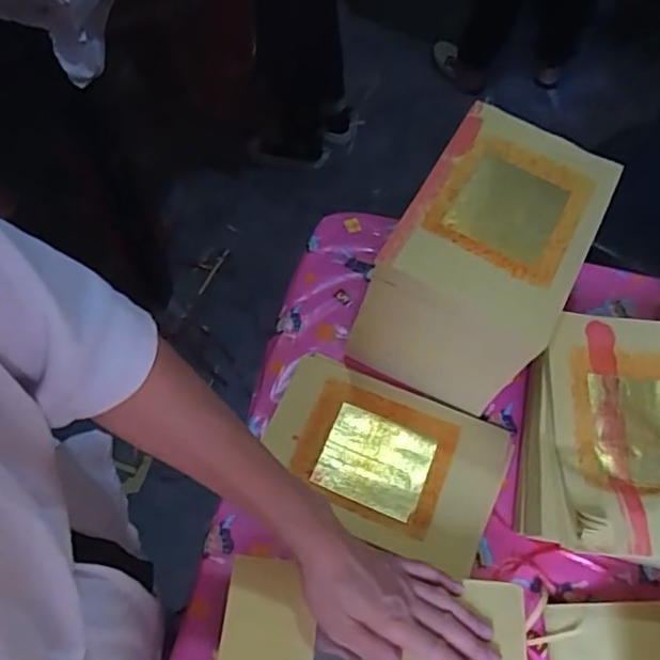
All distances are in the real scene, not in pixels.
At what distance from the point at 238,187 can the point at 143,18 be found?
51.0 centimetres

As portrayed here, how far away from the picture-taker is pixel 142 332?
0.390 meters

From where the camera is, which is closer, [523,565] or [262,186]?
[523,565]

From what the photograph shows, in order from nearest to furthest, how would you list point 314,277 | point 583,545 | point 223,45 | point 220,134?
1. point 583,545
2. point 314,277
3. point 223,45
4. point 220,134

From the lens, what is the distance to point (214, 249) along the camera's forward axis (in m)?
1.679

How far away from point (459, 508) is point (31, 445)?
40.8 centimetres

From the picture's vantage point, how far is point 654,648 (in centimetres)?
55.5

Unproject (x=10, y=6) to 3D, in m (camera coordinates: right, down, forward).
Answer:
(-0.459, -0.464, 0.920)

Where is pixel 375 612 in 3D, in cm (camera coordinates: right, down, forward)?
(3.3, 20.3, 46.0)

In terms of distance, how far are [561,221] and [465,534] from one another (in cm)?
30.5

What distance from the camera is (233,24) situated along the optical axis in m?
1.648

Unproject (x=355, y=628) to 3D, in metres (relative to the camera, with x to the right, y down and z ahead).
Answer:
(0.018, 0.216, 0.463)

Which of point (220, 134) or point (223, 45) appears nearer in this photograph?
point (223, 45)

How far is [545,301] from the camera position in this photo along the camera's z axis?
0.533 m

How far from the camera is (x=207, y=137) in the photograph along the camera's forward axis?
1.880 m

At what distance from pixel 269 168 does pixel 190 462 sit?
4.941 feet

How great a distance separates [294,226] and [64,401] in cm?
140.7

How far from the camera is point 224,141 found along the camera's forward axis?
73.32 inches

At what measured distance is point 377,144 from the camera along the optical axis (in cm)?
183.4

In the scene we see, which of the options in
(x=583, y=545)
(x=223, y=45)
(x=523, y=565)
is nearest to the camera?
(x=583, y=545)

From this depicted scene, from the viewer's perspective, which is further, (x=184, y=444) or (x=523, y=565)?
(x=523, y=565)

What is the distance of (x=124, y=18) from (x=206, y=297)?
814mm

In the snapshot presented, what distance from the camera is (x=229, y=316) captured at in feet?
5.156
